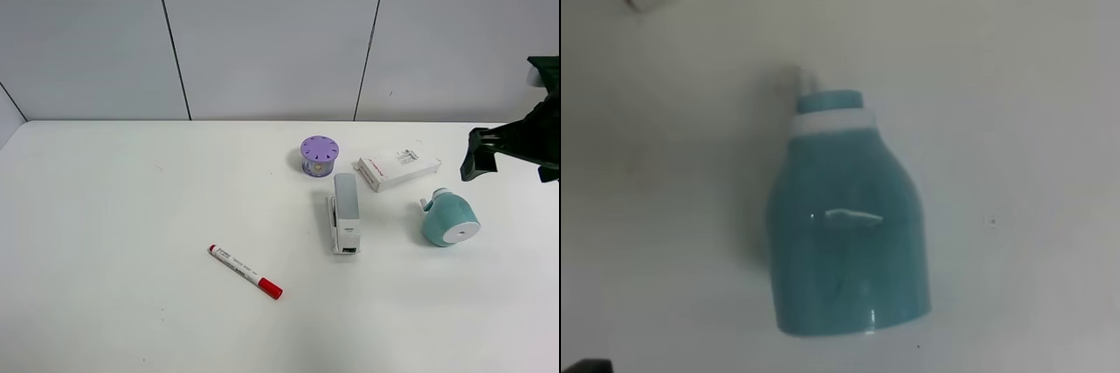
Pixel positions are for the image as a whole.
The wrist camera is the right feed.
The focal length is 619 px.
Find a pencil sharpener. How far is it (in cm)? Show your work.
Location: (848, 248)
Opposite edges: (835, 89), (853, 333)
Size in the image = sqrt((853 - 835)^2 + (333 - 89)^2) = 245 px
Actual size: about 8.7 cm
Distance from the camera = focal length * actual size / size in the image = 619 * 8.7 / 245 = 22.0 cm
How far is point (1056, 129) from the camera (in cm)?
29.2
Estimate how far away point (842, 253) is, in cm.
21.3
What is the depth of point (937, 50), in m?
0.290
